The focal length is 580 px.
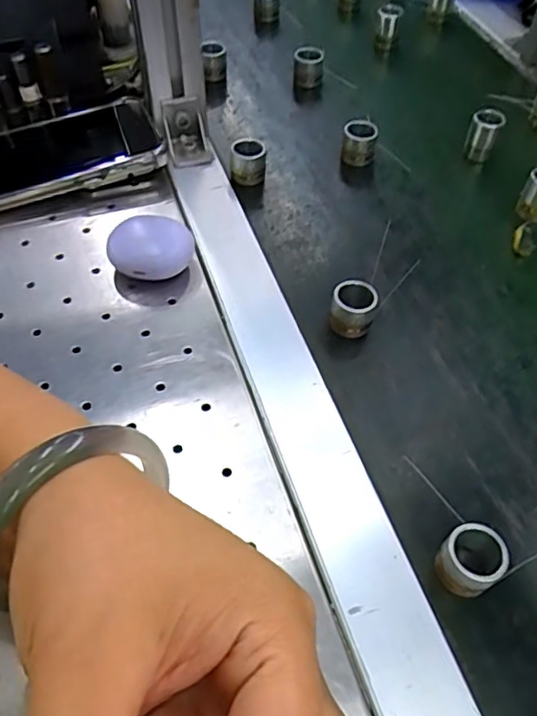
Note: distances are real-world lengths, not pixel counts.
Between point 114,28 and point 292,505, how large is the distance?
0.423 metres

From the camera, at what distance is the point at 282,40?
1.840 ft

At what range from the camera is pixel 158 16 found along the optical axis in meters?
0.383

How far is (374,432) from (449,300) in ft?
0.357

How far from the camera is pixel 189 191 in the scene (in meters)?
0.434

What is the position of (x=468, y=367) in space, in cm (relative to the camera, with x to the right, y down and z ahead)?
(11.5, 0.6, 33.7)

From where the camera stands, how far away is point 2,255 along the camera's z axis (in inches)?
15.13

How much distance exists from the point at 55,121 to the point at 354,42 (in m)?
0.326

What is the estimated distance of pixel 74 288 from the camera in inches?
14.33

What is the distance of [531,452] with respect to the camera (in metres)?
0.303

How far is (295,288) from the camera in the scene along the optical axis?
0.372m

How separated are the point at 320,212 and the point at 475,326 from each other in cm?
13.6

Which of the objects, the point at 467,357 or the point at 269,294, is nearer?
the point at 467,357

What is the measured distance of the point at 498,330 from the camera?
1.158ft

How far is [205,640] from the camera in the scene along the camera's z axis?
0.450ft

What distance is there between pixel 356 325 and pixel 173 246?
122 millimetres

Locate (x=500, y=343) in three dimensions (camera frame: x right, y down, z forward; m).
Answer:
(0.136, -0.008, 0.347)

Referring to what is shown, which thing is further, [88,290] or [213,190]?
[213,190]

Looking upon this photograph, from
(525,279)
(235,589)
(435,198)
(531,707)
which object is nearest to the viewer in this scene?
(235,589)

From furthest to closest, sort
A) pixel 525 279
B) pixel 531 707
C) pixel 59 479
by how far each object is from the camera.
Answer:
pixel 525 279 → pixel 531 707 → pixel 59 479

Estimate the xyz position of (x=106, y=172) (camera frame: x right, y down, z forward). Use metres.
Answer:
(-0.112, -0.128, 0.409)

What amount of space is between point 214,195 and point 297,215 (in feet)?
0.218

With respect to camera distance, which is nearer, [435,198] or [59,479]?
[59,479]
